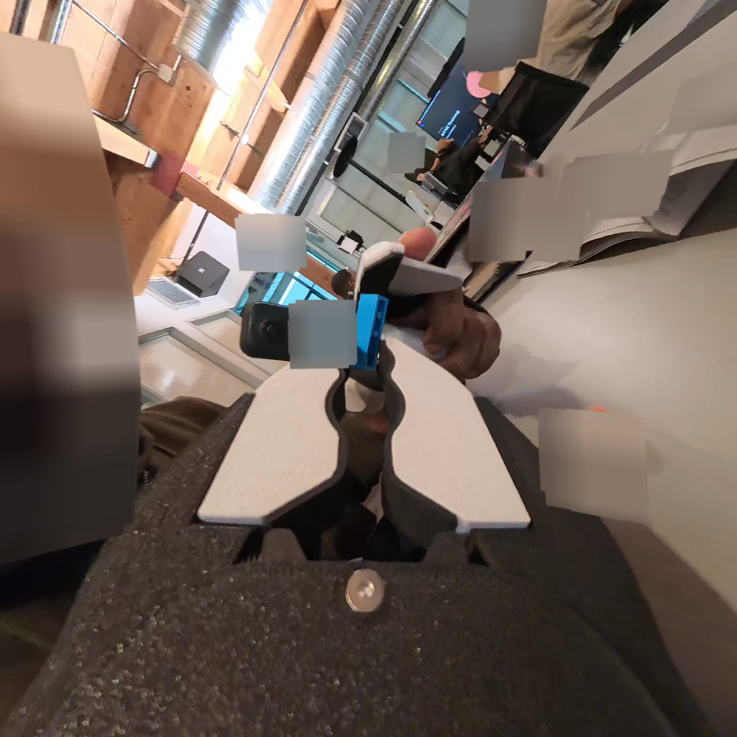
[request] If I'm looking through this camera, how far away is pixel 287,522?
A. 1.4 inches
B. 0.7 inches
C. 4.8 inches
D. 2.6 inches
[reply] D.
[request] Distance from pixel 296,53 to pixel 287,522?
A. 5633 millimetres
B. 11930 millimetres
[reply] A.
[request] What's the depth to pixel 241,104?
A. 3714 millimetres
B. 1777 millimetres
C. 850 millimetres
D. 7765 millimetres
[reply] A.
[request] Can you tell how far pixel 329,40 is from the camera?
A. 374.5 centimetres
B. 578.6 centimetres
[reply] A.
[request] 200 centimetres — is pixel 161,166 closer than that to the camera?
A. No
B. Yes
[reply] A.
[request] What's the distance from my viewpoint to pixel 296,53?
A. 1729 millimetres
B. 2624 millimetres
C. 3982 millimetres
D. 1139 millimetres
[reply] C.
